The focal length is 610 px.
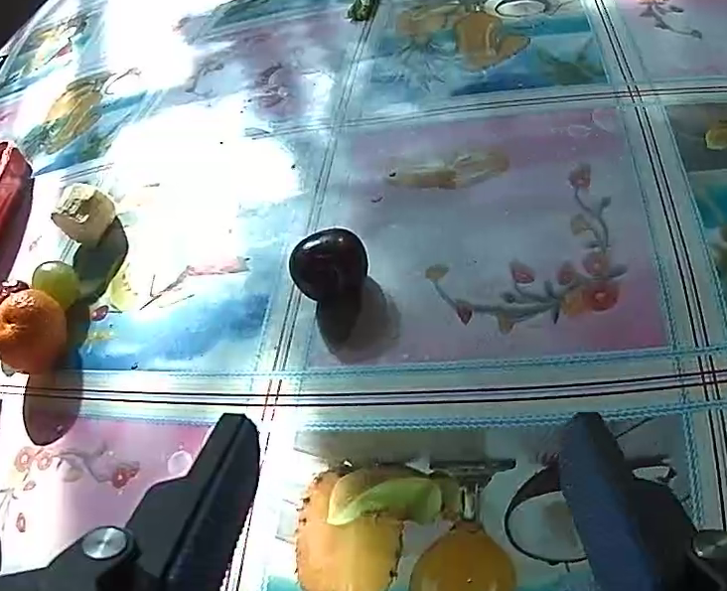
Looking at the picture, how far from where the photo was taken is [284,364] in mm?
217

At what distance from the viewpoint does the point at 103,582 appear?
0.231 ft

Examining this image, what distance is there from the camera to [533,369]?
0.19 m

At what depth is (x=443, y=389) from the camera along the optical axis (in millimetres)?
193

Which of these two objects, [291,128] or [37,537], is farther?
[291,128]

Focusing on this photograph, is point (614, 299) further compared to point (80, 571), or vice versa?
point (614, 299)

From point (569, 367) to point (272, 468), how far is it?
100 millimetres

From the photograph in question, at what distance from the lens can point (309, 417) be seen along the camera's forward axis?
0.20 m

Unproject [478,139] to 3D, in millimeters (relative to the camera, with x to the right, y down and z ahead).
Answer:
(51, -69, 262)

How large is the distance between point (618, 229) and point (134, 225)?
8.90 inches

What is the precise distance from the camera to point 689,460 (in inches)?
6.02

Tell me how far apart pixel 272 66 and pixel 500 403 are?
263 millimetres

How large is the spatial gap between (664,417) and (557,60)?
200 millimetres

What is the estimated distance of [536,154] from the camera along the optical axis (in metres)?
0.25

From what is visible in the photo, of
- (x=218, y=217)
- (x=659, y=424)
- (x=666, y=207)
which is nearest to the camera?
(x=659, y=424)

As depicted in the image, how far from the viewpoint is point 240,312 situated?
9.36 inches

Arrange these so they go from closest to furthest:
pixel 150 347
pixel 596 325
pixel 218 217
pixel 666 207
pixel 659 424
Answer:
pixel 659 424
pixel 596 325
pixel 666 207
pixel 150 347
pixel 218 217

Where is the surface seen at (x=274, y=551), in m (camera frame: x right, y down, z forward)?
(-0.028, 0.078, 0.173)

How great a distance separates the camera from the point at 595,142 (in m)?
0.24

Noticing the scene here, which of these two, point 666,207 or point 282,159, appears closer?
point 666,207

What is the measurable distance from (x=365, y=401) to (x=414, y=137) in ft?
0.44

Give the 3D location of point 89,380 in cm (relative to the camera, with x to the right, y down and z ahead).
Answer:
(-11.5, 3.6, 23.8)

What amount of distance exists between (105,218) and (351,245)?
0.14m
